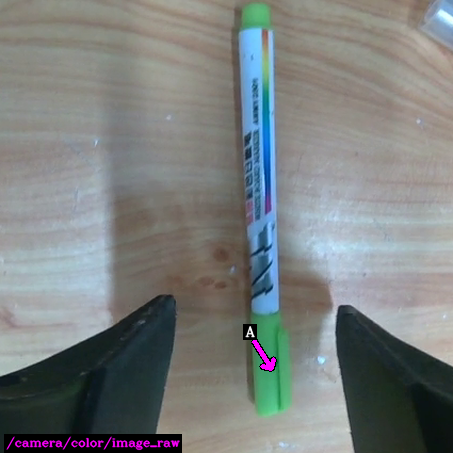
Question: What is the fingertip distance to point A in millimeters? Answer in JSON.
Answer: {"estimate_mm": 24}

